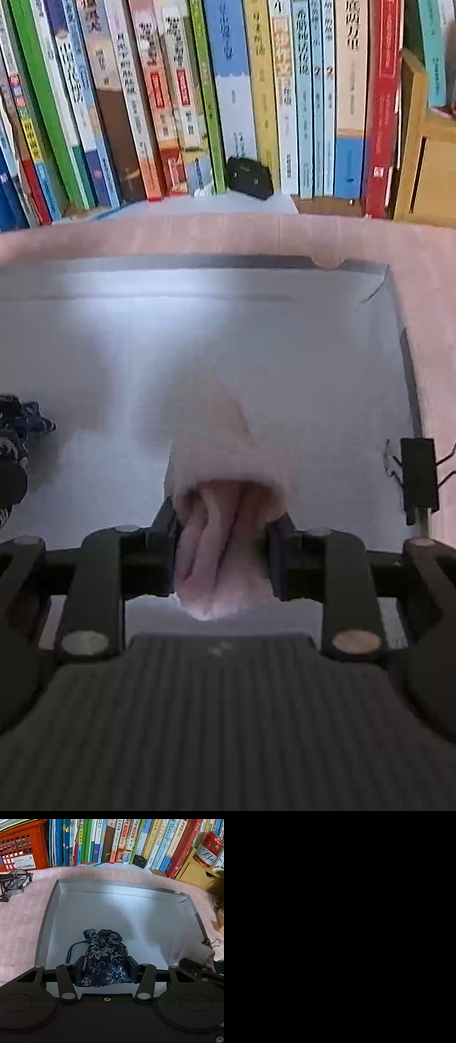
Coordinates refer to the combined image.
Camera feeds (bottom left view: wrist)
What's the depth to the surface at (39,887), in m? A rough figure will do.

About 0.24 m.

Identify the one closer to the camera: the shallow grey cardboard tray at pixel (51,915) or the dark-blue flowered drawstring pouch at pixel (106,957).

The dark-blue flowered drawstring pouch, it seems.

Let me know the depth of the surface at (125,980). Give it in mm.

The depth is 131 mm.

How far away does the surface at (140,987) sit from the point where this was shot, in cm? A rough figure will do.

7 cm, roughly.

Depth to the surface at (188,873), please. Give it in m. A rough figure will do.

Around 0.32 m.

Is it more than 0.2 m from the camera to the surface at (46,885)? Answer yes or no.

Yes.

